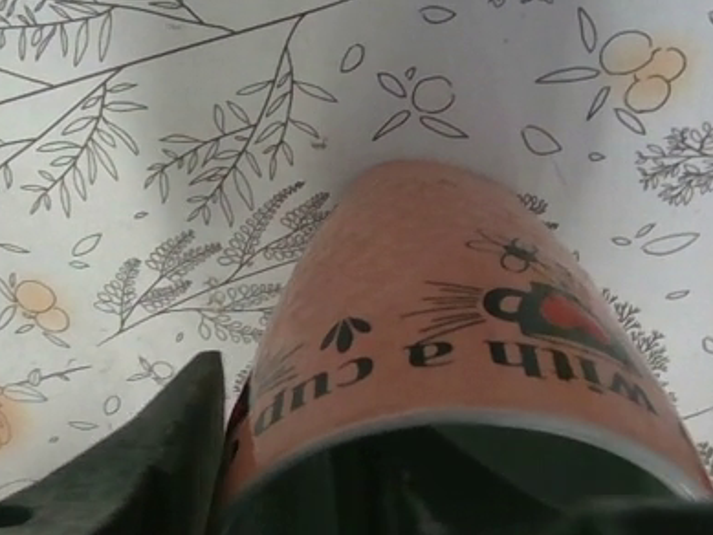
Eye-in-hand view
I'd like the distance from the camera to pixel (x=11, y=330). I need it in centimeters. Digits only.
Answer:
19.3
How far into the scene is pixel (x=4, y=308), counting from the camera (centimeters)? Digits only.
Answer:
19.0
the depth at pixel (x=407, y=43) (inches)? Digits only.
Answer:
6.1
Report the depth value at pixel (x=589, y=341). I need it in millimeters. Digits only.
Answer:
104
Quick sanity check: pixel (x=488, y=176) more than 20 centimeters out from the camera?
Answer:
No.
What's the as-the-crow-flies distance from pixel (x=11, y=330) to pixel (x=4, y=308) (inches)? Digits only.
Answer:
0.3
